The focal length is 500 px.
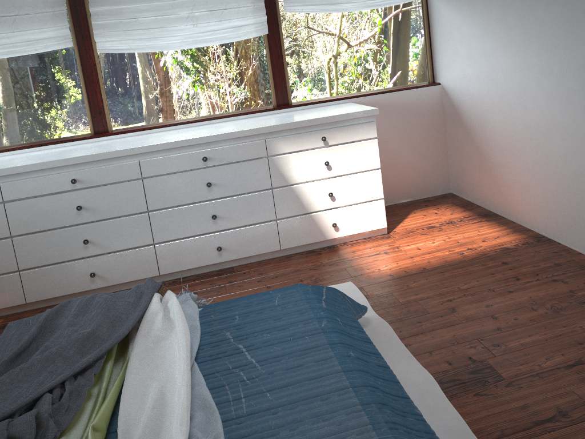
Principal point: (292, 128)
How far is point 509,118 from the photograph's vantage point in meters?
3.24

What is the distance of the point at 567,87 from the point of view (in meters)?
2.71

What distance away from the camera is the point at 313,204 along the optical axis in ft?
10.8

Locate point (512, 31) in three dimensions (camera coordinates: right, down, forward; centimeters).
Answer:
(136, -60, 307)

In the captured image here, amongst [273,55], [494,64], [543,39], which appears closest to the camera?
[543,39]

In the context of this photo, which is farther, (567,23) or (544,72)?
(544,72)

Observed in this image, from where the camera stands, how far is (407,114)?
3.98m

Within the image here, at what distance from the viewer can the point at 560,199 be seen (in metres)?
2.90

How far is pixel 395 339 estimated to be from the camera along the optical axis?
7.23ft

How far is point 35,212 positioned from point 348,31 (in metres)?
2.53

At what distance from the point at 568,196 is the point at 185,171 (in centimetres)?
225

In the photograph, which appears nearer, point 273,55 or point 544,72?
point 544,72

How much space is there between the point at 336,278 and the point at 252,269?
57 cm

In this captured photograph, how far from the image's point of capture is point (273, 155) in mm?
3202

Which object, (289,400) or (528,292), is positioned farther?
(528,292)

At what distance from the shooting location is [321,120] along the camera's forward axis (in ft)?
10.6

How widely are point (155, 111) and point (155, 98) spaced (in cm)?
10

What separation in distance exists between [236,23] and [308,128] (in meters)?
1.00

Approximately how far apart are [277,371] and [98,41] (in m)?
2.65

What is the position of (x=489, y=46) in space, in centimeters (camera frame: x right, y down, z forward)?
(132, -55, 333)

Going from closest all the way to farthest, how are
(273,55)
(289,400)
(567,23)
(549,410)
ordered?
(289,400) < (549,410) < (567,23) < (273,55)

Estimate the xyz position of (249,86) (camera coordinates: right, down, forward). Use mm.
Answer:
(-330, -324, 3816)

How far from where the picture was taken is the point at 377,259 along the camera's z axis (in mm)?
3063
